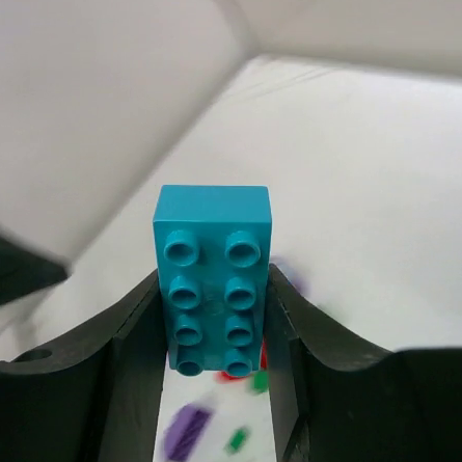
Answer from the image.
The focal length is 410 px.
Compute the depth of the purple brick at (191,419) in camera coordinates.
44.6 cm
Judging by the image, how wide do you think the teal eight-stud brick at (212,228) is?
3.1 cm
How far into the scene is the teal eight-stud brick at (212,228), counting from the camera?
10.9 cm
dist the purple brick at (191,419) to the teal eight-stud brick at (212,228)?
40.2 cm
